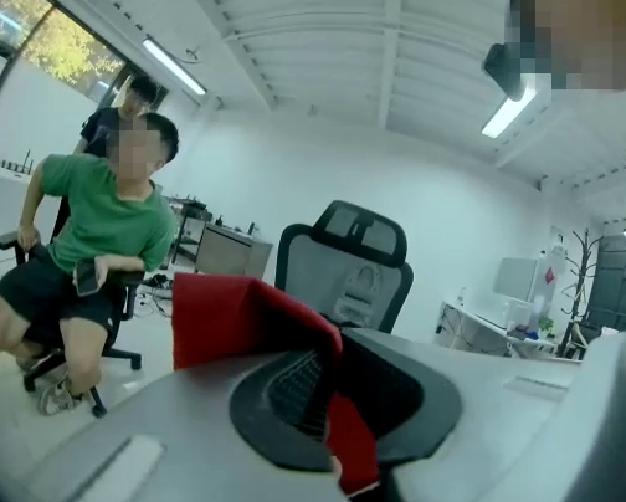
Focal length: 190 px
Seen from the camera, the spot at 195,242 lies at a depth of 248.8 centimetres.
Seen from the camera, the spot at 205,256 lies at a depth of 221.2 centimetres.
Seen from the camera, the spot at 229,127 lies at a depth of 263.1 centimetres.
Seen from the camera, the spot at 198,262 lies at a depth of 224.5 centimetres.
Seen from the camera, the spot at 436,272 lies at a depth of 188.0 centimetres.
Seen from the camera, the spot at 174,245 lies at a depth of 227.7 centimetres.
